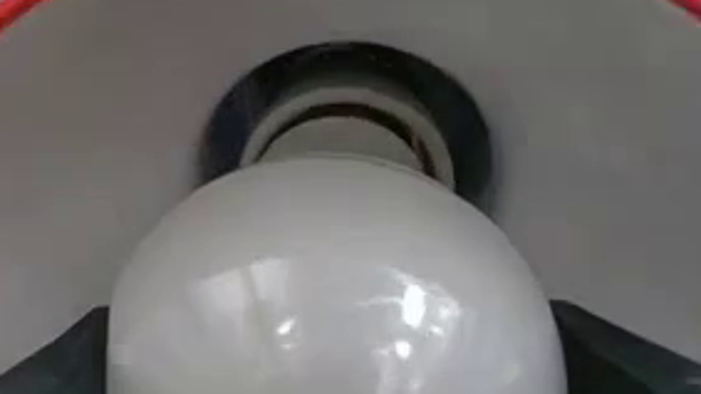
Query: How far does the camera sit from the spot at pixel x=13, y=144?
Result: 11.2 centimeters
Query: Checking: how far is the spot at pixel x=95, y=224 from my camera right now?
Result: 12.7 centimeters
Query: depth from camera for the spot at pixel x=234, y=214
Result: 9.1 centimeters
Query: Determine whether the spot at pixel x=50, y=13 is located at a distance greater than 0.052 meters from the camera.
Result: Yep
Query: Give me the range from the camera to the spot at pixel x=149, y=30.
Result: 10.5 centimeters
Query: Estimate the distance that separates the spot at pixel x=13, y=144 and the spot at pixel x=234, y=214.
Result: 4.2 centimeters
